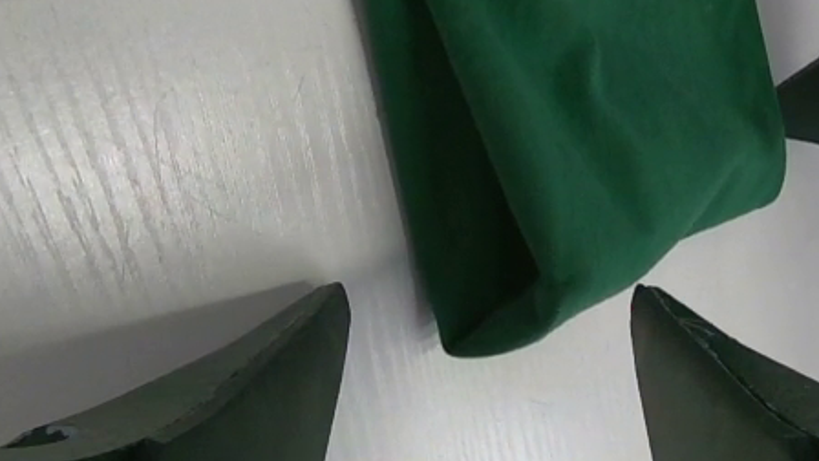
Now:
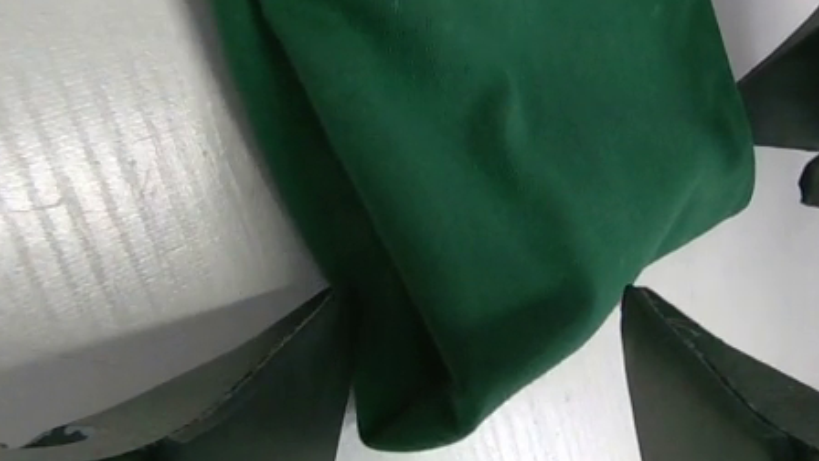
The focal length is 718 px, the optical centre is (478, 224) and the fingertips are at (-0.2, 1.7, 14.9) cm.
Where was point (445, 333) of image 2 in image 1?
[533, 239]
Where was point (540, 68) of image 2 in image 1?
[611, 39]
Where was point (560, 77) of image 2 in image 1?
[628, 50]
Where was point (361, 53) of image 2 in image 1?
out of view
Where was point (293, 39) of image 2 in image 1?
out of view
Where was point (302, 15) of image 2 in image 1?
out of view
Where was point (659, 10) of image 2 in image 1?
[711, 8]
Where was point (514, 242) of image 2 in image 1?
[590, 175]
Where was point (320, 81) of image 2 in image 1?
[450, 13]
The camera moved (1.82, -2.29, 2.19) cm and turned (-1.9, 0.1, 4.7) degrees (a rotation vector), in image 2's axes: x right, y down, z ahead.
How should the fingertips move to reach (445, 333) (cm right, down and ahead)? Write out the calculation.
Match in image 1: (533, 239)
Lens distortion: small
With the camera's turn undone = (533, 239) rotated by (1.9, -0.1, -4.7) degrees = (532, 211)
Shift in y = 211 - 333 = -122 px
Pixels from centre = 211 - 224 = -13 px
Depth = (focal length * move down - pixels from centre * move ahead) / shift = (718 * (-2.29) - (-13) * 2.19) / (-122) = (-1644.22 - (-28.47)) / (-122) = -1615.75 / (-122) = 13.2 cm
Right of the camera = (x - centre x) * depth / focal length = (445 - 478) * 13.2 / 718 = -0.6 cm
Down from the camera = (y - centre y) * depth / focal length = (333 - 224) * 13.2 / 718 = 2.0 cm
From the fingertips = (right, down, depth) - fingertips = (-0.6, 2.0, 13.2) - (-0.2, 1.7, 14.9) = (-0.4, 0.3, -1.7) cm
Is that point where the fingertips would close? maybe
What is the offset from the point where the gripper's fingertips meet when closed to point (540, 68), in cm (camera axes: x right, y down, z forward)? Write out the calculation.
Match in image 1: (611, 39)
Lens distortion: small
With the camera's turn undone = (611, 39) rotated by (1.9, -0.1, -4.7) degrees = (594, 3)
Shift in y = 3 - 68 = -65 px
Pixels from centre = 3 - 224 = -221 px
Depth = (focal length * move down - pixels from centre * move ahead) / shift = (718 * (-2.29) - (-221) * 2.19) / (-65) = (-1644.22 - (-483.99)) / (-65) = -1160.23 / (-65) = 17.8 cm
Right of the camera = (x - centre x) * depth / focal length = (540 - 478) * 17.8 / 718 = 1.5 cm
Down from the camera = (y - centre y) * depth / focal length = (68 - 224) * 17.8 / 718 = -3.9 cm
From the fingertips = (right, down, depth) - fingertips = (1.5, -3.9, 17.8) - (-0.2, 1.7, 14.9) = (1.7, -5.6, 2.9) cm
Is that point where the fingertips would close? no
